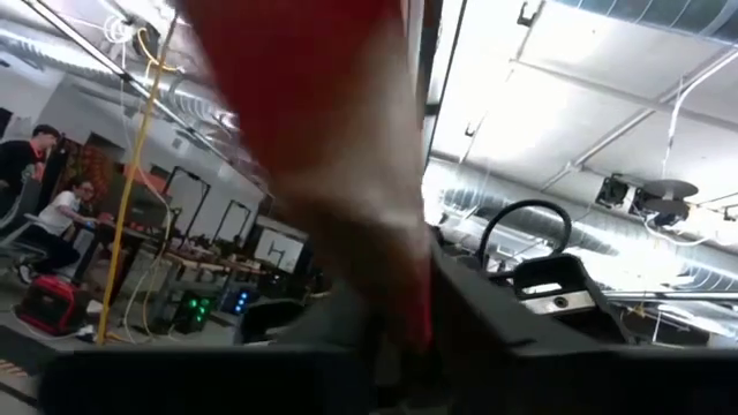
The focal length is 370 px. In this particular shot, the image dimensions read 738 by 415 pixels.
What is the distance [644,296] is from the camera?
403.0 centimetres

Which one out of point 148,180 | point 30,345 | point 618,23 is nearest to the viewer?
point 618,23

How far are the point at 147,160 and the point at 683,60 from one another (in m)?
5.134

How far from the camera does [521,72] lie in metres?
2.663

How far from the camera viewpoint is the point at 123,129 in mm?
4330

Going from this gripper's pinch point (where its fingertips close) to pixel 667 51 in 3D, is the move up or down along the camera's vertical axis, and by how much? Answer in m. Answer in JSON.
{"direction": "up", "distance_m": 0.926}

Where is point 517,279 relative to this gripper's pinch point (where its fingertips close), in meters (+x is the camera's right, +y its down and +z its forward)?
(0.070, 0.019, 0.096)

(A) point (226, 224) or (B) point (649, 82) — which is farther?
(A) point (226, 224)

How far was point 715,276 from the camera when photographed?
3.528 metres

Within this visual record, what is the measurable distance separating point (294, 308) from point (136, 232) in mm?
4824

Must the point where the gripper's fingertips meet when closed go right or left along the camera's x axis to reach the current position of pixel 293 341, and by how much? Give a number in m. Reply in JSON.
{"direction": "left", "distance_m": 0.023}

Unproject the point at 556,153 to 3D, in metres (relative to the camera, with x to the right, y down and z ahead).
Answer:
(1.720, -0.535, 3.467)

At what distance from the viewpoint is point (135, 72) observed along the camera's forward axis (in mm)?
3882

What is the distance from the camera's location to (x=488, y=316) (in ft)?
0.228

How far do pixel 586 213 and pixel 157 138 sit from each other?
510.0 cm

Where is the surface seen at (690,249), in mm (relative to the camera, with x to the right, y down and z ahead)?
(3132, 377, 3634)

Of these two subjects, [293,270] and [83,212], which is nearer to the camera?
[83,212]

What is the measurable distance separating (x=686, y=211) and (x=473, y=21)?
250.2cm

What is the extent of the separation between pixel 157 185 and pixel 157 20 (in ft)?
6.362

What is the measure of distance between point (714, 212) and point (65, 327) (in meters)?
5.630

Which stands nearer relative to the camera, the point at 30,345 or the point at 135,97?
the point at 30,345

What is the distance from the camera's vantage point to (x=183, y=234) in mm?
4480

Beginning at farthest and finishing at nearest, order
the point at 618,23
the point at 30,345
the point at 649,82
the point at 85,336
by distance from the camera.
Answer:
1. the point at 85,336
2. the point at 30,345
3. the point at 649,82
4. the point at 618,23

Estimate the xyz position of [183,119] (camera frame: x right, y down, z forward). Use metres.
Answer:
(-2.395, -1.172, 4.730)

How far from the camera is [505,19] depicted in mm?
2261

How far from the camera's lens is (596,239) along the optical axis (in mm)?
3905

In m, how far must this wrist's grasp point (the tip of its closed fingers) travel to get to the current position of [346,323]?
0.045
